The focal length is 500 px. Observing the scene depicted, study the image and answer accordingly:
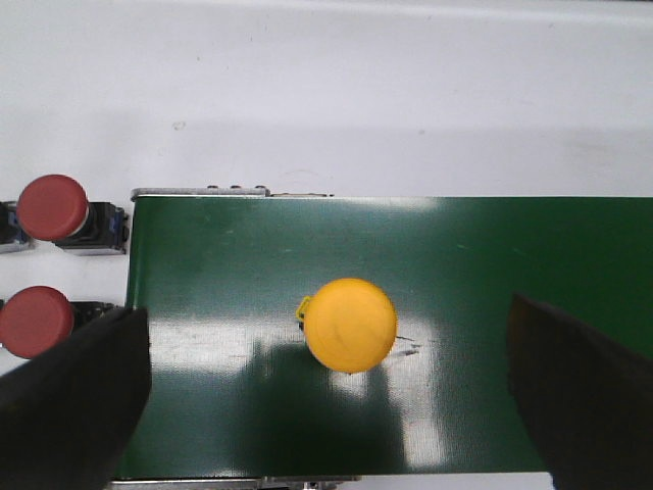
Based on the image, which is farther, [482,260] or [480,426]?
[482,260]

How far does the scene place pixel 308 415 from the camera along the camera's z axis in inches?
10.21

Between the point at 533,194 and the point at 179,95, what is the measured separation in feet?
0.882

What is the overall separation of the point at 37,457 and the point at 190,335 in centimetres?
20.8

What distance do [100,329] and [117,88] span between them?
0.333 meters

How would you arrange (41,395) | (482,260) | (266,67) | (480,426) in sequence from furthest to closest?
1. (266,67)
2. (482,260)
3. (480,426)
4. (41,395)

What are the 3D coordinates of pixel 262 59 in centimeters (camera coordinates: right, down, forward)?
(-5.0, -12.4, 38.4)

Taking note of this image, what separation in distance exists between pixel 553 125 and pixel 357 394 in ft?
0.819

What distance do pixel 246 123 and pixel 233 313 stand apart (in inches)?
6.23

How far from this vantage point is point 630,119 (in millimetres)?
378

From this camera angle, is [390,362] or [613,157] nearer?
[390,362]

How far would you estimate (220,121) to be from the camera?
370 mm

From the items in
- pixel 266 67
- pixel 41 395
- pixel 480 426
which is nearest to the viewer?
pixel 41 395

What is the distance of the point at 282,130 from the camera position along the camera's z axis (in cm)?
37.0

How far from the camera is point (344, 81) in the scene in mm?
382

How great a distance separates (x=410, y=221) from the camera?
285 millimetres

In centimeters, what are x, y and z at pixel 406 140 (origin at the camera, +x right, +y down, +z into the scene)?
(5.9, -6.1, 37.1)

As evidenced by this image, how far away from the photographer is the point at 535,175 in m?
0.364

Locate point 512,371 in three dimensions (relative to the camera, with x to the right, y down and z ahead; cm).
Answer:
(3.7, 2.9, 10.0)

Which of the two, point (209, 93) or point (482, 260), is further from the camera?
point (209, 93)

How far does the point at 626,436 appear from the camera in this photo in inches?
2.75

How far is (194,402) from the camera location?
0.853ft

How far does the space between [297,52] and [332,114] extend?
0.058 metres
